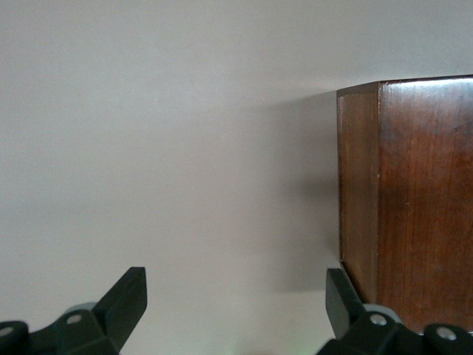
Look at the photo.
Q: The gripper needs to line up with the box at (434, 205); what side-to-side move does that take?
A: Right by 236 mm
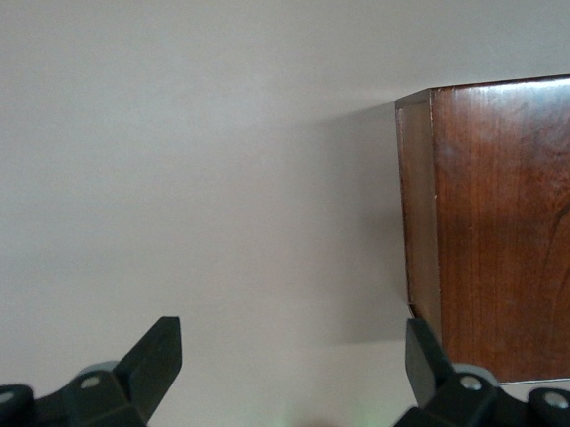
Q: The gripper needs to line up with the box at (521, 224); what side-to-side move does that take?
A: Right by 229 mm
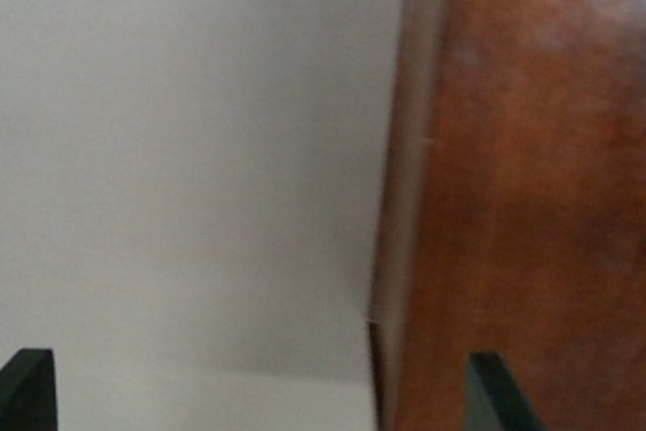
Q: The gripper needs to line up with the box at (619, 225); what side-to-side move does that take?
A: Right by 181 mm
